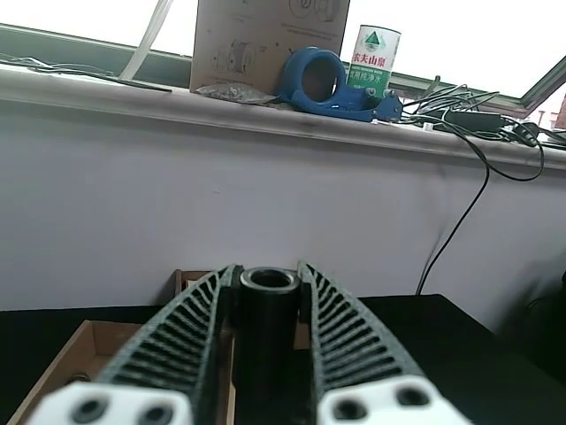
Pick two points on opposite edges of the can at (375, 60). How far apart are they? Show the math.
Physical size ~ 5.6 cm
Edges: (353, 55), (393, 65)
Size in pixels = sqrt((393 - 353)**2 + (65 - 55)**2) = 41 px
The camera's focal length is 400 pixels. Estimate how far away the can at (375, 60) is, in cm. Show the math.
Depth = focal length * physical size / size in pixels = 400 * 5.6 / 41 = 54.6 cm
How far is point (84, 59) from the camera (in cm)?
54.6
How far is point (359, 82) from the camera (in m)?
0.543
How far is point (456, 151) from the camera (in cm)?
53.3
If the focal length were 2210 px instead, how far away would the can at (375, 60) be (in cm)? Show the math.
Depth = focal length * physical size / size in pixels = 2210 * 5.6 / 41 = 301.9 cm
